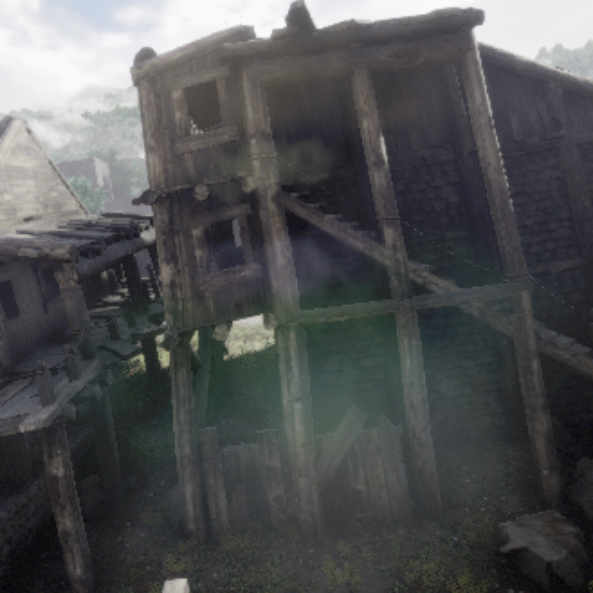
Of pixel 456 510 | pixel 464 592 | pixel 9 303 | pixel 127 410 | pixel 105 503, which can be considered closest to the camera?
pixel 464 592

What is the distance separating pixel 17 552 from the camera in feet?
39.6

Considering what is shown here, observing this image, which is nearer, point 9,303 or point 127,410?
point 9,303

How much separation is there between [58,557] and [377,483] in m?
6.54

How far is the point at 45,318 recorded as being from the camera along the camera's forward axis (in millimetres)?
15724

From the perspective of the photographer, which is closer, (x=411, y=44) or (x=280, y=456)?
(x=411, y=44)

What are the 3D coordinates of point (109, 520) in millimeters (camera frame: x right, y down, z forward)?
(-4019, 4631, 13015)

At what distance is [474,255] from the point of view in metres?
13.9

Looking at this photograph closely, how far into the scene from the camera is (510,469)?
13240 millimetres

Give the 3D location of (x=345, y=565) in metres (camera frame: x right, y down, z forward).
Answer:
(0.83, 4.61, 11.07)

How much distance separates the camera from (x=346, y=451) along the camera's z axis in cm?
1192

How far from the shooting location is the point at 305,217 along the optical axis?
11.5 metres

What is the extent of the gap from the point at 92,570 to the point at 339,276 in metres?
7.65

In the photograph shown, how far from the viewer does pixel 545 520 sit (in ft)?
36.7

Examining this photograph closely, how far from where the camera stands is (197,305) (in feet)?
38.3

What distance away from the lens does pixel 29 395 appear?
11710 millimetres

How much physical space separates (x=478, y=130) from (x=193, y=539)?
9876 millimetres

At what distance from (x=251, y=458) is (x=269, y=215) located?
4872 millimetres

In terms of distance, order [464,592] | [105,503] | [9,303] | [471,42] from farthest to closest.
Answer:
[9,303]
[105,503]
[471,42]
[464,592]

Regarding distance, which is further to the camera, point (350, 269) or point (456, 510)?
point (350, 269)

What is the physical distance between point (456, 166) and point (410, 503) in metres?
7.41

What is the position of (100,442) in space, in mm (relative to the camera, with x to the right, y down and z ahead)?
(-4337, 3096, 13149)

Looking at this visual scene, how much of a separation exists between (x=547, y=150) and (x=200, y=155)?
27.0 ft
